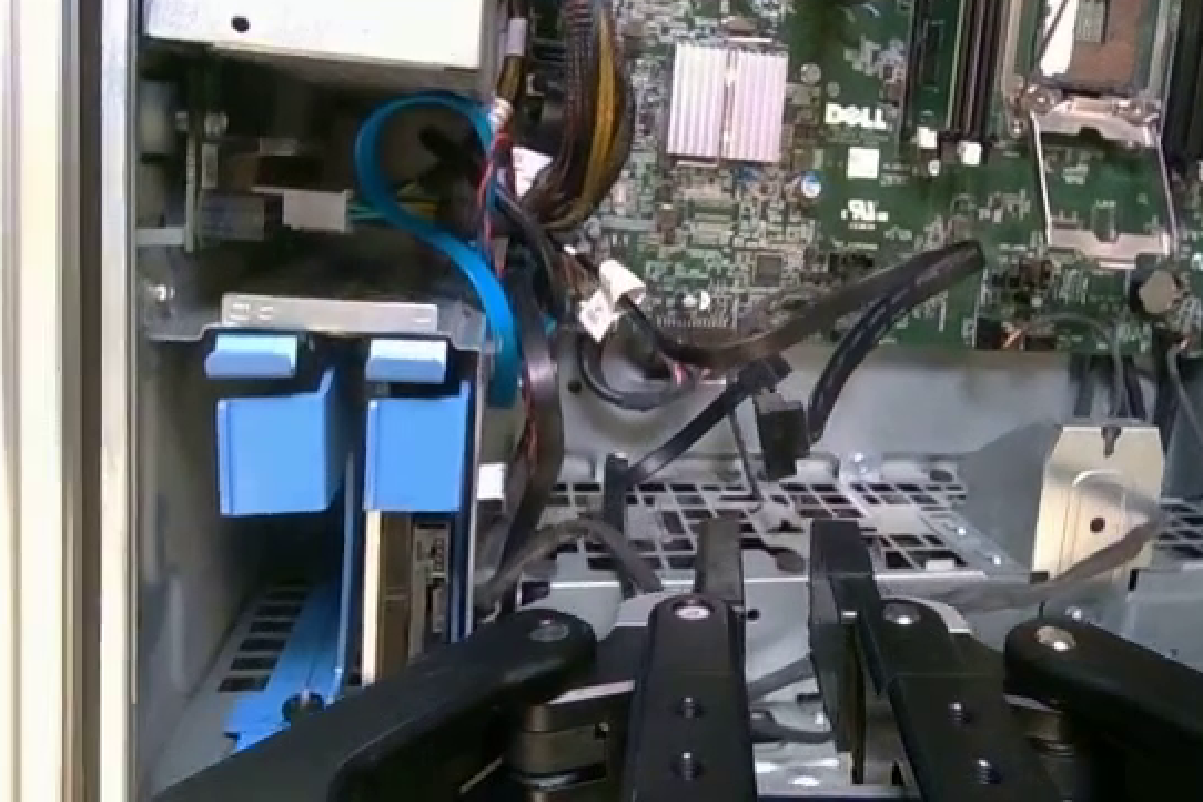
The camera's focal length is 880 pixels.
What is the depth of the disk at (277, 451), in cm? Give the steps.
True span ≈ 2.6 cm
Edges: (275, 397), (281, 514)
Span in pixels = sqrt((281 - 275)^2 + (514 - 397)^2) = 117 px
Distance from the camera = focal length * true span / span in pixels = 880 * 2.6 / 117 = 19.6 cm
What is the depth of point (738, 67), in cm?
32.6
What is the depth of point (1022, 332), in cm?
37.8
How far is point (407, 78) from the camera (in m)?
0.203
